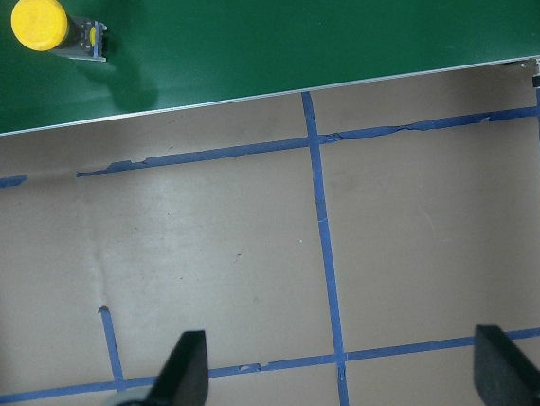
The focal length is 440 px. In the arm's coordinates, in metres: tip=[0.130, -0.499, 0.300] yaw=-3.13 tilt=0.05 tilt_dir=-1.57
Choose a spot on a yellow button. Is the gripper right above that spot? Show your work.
Yellow button: at (39, 17)
Where the gripper would land: (317, 216)
Gap right in the image ~ -0.192 m
Gap up in the image ~ 0.166 m
Image right, in the arm's axes = (cos(yaw), sin(yaw)) = (cos(-3.13), sin(-3.13)) = (-1.000, -0.012)
Image up, in the arm's axes = (-sin(yaw), cos(yaw)) = (0.012, -1.000)
Move = gap right * image right + gap up * image up = -0.192 * (-1.000, -0.012) + 0.166 * (0.012, -1.000) = (0.194, -0.164) m
Goal = tip + move = (0.130, -0.499) + (0.194, -0.164) = (0.324, -0.663) m
Distance to move = sqrt(0.194**2 + (-0.164)**2) = 0.254 m
Lined up (within 0.02 m)? 0.254 >= 0.02, so no
